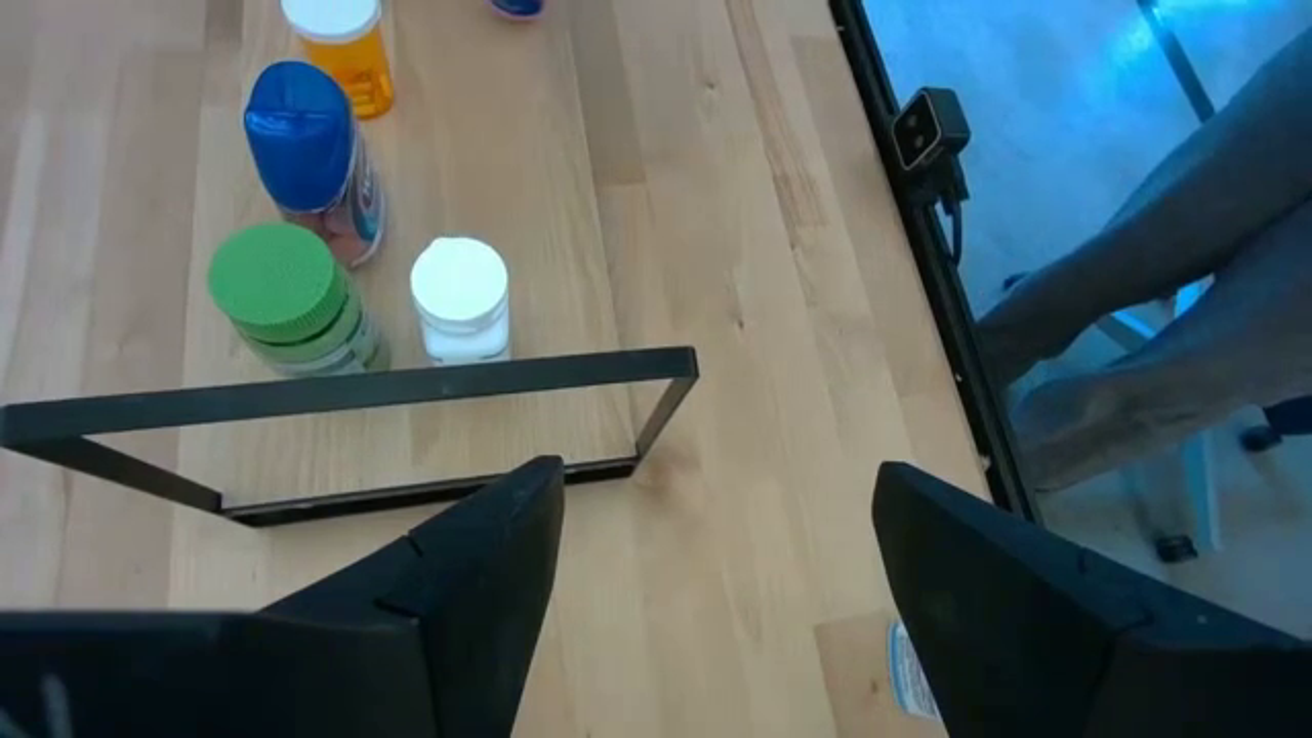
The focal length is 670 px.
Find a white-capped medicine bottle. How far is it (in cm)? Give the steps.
Location: (458, 273)
Opposite edges: (413, 301), (507, 301)
Span in the image = 507 − 413 = 94 px
Physical span ≈ 3.8 cm
Distance = focal length × physical span / span in the image = 670 × 3.8 / 94 = 27.1 cm
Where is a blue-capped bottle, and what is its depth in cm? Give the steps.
Location: (302, 132)
Opposite edges: (276, 65), (353, 268)
Span in the image = √((353 − 276)² + (268 − 65)²) = 217 px
Physical span ≈ 9.8 cm
Distance = focal length × physical span / span in the image = 670 × 9.8 / 217 = 30.3 cm
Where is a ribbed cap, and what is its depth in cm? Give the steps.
Location: (279, 285)
Opposite edges: (233, 233), (321, 331)
Span in the image = √((321 − 233)² + (331 − 233)²) = 132 px
Physical span ≈ 4.9 cm
Distance = focal length × physical span / span in the image = 670 × 4.9 / 132 = 24.9 cm
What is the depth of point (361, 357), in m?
0.304
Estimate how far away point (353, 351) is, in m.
0.294
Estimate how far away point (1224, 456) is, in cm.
146.1
